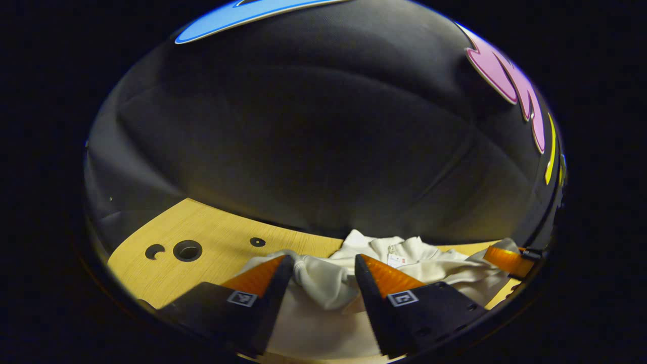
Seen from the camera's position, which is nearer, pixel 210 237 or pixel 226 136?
pixel 226 136

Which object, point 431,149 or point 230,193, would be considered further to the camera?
point 230,193

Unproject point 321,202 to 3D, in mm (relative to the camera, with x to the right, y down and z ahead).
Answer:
(-3, 26, 214)

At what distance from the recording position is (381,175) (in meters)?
0.173

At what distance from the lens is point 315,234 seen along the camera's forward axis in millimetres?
281

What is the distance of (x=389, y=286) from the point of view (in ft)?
0.226

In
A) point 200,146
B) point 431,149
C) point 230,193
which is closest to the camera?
point 431,149

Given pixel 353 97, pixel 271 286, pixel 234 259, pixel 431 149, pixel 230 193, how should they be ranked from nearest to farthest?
pixel 271 286
pixel 353 97
pixel 431 149
pixel 234 259
pixel 230 193

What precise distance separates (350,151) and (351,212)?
0.339ft

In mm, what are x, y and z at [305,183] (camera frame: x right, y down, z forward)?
(-21, -3, 194)

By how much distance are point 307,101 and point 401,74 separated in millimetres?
92

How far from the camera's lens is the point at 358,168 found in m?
0.171

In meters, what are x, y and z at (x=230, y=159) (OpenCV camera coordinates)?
(-0.120, -0.038, 0.182)

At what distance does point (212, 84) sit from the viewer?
111mm

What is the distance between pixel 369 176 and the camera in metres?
0.177

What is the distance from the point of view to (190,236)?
0.672 ft

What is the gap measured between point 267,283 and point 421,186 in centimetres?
19.6

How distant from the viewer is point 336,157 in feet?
0.543

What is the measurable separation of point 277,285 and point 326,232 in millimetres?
194

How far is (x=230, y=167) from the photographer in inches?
7.56

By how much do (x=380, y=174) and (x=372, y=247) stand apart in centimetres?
16.1

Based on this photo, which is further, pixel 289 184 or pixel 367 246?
pixel 367 246

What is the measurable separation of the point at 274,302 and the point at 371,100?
0.594 ft
